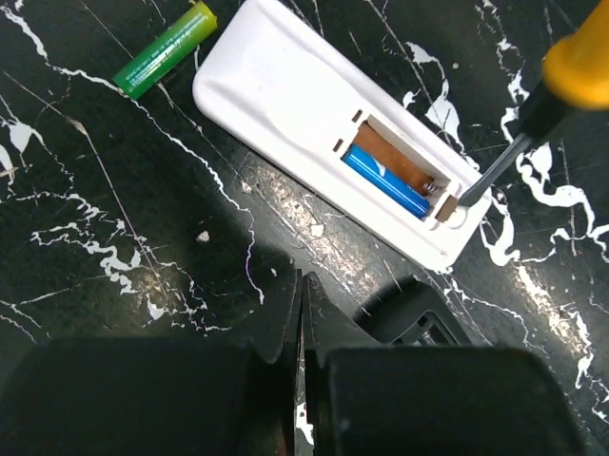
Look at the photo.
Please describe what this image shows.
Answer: A white remote control with an open compartment holding a blue battery lies on a black marble-patterned surface, with a screwdriver at one end of the compartment, a green battery nearby, and a partly hidden black object beside the dark gripper.
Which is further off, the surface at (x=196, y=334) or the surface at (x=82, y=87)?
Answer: The surface at (x=196, y=334).
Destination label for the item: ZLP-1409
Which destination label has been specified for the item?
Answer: The specified destination label is ZLP-1409.
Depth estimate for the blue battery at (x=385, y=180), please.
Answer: 5.9 in, roughly.
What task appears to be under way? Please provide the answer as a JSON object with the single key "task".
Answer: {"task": "using a screwdriver at the open battery compartment of a remote control"}
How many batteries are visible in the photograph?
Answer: Two batteries
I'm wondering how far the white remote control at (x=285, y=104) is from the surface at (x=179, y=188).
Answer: Somewhere around 2.1 in.
